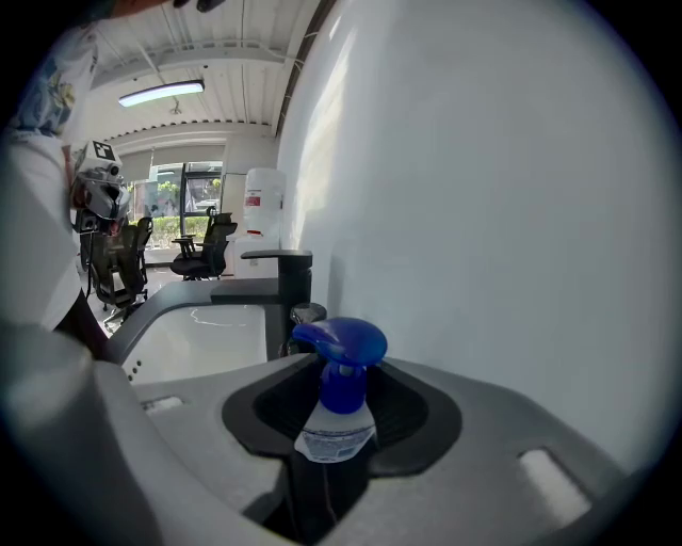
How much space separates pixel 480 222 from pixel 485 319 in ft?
0.15

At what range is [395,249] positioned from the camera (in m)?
0.12

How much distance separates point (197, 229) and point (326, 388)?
4.51m

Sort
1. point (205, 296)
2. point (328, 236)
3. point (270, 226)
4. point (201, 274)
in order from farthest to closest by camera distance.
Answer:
point (201, 274) → point (270, 226) → point (205, 296) → point (328, 236)

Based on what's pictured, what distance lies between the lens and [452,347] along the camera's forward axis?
0.248 feet

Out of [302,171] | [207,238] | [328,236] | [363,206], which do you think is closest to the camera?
[363,206]

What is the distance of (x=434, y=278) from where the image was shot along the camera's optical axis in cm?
8.9

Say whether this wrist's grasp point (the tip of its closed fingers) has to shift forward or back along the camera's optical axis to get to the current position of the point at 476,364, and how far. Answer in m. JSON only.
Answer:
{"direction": "back", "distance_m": 0.045}

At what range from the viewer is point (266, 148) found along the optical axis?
2.72 meters

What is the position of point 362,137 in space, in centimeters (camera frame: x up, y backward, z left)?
(15.7, -15.1, -2.4)

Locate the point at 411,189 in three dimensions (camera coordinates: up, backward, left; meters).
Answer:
(0.060, -0.101, -0.050)

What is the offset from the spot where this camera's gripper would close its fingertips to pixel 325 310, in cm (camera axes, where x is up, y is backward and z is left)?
(1.4, -5.9, 1.0)

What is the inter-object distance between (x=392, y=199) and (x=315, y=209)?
0.24m

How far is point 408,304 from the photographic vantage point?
108mm

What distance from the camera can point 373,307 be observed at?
14.8 cm

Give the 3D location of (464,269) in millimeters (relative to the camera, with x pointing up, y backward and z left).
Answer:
(2, -71, -63)

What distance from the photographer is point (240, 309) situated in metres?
0.41

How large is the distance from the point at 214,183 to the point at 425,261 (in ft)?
14.66

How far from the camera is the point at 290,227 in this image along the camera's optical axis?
65.6cm

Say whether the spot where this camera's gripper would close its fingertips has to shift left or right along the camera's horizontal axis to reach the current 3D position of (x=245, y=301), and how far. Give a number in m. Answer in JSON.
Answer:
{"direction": "left", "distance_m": 0.132}

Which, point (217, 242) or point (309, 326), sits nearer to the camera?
point (309, 326)

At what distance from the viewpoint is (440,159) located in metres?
0.08

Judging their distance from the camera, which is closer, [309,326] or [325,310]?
[309,326]

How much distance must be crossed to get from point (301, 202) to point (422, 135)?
44.3 centimetres

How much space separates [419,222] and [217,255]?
2.28 m

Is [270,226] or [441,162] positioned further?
[270,226]

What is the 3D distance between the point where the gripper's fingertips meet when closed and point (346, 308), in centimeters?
9.6
